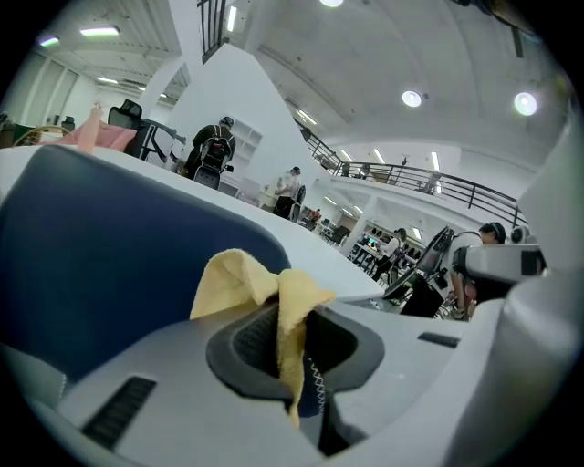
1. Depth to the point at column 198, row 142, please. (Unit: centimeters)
Estimated at 138.7 centimeters.
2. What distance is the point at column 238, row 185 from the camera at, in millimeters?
Its depth is about 2737 millimeters.
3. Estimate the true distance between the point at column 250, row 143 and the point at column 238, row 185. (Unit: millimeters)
Roughly 1011 millimeters in a straight line.
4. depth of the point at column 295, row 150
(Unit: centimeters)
Maybe 342.4 centimeters.
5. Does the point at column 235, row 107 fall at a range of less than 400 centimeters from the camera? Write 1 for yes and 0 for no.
1
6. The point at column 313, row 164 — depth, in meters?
Depth: 3.967 meters.
